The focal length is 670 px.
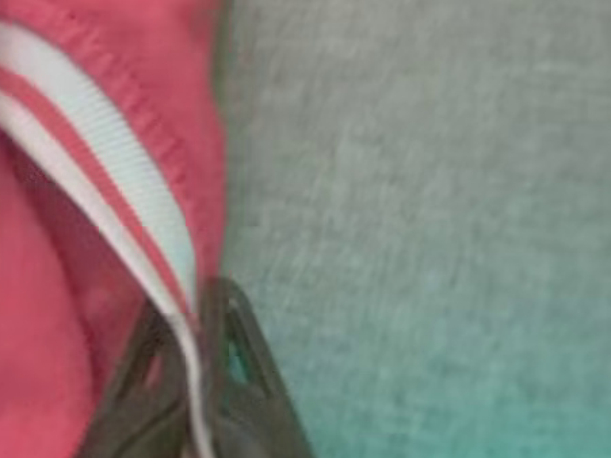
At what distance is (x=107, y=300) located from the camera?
98mm

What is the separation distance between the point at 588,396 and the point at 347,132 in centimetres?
5.3

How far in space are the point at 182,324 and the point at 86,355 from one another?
0.018 meters

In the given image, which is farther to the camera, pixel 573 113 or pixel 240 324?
pixel 573 113

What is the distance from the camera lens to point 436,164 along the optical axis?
0.113m

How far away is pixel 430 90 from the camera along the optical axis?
0.118 metres

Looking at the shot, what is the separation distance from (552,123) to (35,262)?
8.4 centimetres

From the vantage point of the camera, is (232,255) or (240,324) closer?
(240,324)

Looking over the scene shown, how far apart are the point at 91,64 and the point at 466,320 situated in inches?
2.67

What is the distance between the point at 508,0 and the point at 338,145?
0.040m

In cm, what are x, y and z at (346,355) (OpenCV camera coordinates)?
(0.6, 1.9, 10.2)

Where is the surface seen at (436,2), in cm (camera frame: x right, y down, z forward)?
(2.3, -4.0, 12.5)

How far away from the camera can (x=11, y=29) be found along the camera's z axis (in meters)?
0.098

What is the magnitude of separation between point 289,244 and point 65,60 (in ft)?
0.149

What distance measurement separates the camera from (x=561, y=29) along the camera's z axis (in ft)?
0.397

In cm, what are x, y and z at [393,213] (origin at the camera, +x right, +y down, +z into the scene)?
(1.4, -0.2, 11.0)

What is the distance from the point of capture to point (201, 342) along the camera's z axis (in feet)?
0.279

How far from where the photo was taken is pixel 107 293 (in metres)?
0.099

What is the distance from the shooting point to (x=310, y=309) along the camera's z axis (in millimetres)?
105

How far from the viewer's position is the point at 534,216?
0.109 metres
